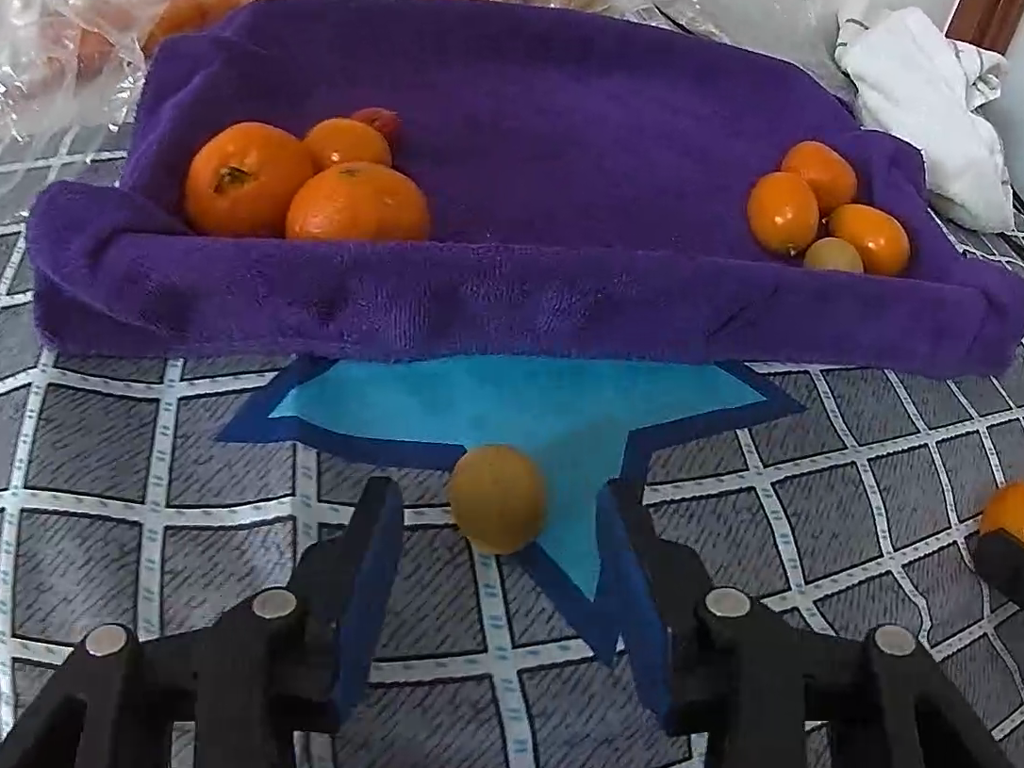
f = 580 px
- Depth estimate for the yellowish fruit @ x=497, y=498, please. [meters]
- 0.12 meters.
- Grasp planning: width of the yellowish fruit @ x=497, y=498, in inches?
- 1 inch.
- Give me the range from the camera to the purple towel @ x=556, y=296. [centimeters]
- 15 centimeters.
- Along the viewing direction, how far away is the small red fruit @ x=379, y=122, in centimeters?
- 20 centimeters.
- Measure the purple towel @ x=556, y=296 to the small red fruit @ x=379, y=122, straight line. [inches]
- 4 inches.
